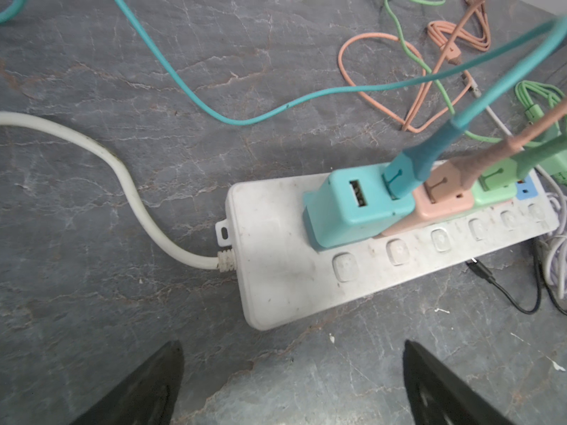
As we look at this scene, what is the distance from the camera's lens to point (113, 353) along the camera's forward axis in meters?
0.127

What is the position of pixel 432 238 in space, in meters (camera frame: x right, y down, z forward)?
(0.109, 0.018, 0.169)

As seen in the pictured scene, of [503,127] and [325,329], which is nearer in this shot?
[325,329]

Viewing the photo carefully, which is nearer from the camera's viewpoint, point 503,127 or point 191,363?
point 191,363

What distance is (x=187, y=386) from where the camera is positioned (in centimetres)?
13.1

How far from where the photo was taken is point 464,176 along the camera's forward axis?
97 millimetres

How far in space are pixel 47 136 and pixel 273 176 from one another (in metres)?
0.138

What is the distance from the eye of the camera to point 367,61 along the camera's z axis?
0.816 ft

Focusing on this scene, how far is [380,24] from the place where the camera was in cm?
27.4

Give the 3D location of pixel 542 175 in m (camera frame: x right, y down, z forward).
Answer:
(0.320, -0.042, 0.279)

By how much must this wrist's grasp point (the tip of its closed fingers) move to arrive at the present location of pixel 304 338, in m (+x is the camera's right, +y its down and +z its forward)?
(0.010, 0.026, 0.060)

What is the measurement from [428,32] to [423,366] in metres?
0.364

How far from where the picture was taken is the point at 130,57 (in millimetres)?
177

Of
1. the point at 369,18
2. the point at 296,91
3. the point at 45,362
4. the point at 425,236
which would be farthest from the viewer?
the point at 369,18

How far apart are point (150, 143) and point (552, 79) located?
581 millimetres

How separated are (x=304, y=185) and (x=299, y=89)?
0.106 meters

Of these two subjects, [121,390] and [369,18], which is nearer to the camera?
[121,390]

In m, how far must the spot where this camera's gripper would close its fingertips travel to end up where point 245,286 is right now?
0.042

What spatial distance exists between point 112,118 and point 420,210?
0.194 metres

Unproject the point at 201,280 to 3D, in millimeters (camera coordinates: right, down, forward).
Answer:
(-50, 39, 148)

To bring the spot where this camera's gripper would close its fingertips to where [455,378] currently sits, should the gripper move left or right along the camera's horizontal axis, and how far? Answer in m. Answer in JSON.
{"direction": "right", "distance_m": 0.048}

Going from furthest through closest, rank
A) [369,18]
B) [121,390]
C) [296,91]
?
[369,18] → [296,91] → [121,390]

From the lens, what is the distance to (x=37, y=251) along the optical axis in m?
0.131

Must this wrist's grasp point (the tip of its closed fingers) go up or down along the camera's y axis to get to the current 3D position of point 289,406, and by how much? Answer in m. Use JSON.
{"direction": "down", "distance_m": 0.057}

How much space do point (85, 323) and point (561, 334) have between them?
38.9 centimetres

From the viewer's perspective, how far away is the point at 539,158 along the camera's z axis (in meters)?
0.107

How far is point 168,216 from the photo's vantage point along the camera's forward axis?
154 millimetres
